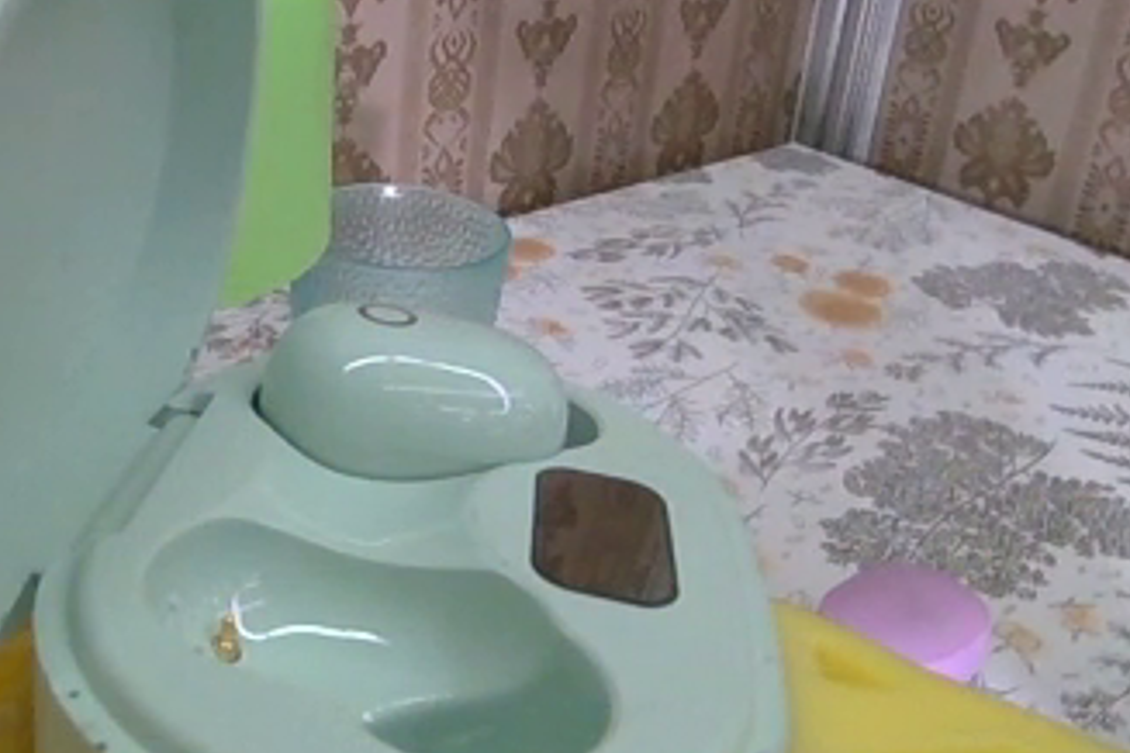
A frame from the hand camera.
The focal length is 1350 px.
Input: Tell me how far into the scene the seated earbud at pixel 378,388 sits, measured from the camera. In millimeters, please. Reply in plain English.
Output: The distance between the lens and the seated earbud at pixel 378,388 is 86 mm.
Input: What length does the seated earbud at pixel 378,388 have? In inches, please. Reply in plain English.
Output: From one end to the other, the seated earbud at pixel 378,388 is roughly 0.8 in.
